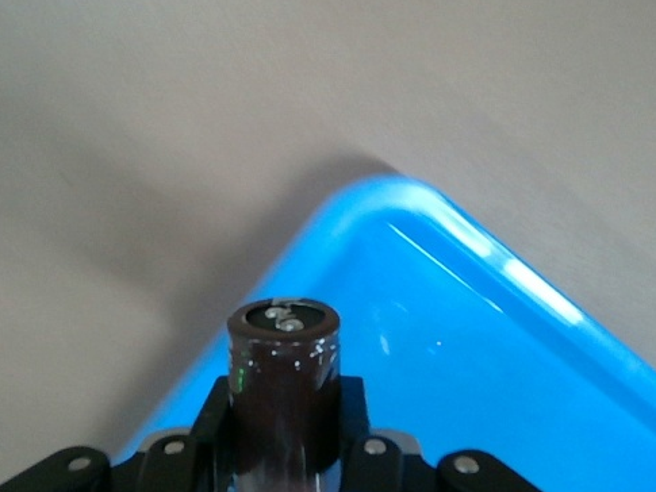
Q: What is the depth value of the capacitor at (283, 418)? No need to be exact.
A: 5 inches
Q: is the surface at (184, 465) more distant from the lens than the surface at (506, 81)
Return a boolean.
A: false
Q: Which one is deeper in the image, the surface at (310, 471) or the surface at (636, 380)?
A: the surface at (636, 380)
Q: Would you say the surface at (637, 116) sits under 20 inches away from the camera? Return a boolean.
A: true
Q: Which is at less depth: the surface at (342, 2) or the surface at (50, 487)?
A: the surface at (50, 487)
